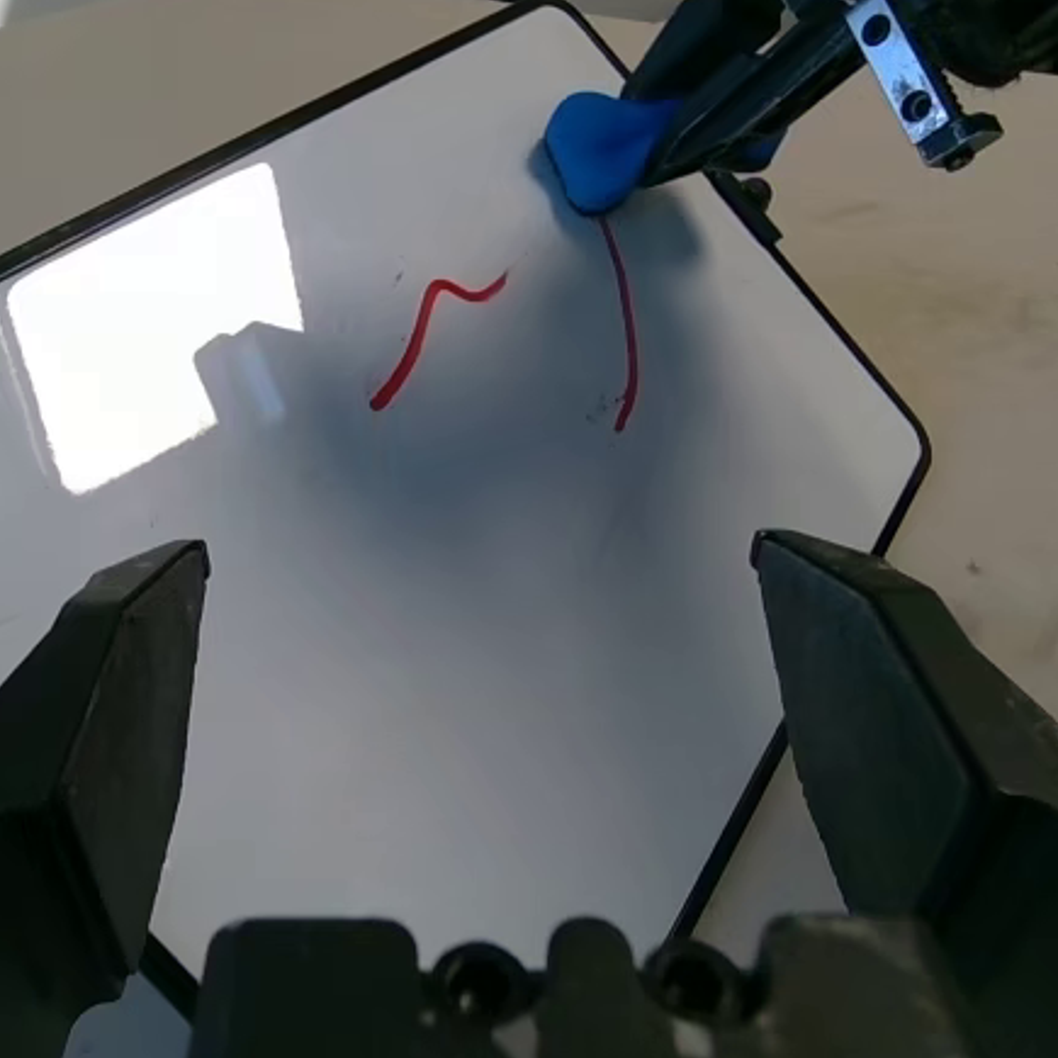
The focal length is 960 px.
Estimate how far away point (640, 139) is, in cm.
29.0
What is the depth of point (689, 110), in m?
0.282
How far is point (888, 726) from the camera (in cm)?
8.9
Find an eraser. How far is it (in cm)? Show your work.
Pixel: (601, 147)
Endpoints: (572, 203), (621, 98)
Apparent size = √((621 - 572)² + (203 - 98)²) = 116 px
Actual size ≈ 3.7 cm
Depth = focal length · actual size / apparent size = 960 · 3.7 / 116 = 30.6 cm
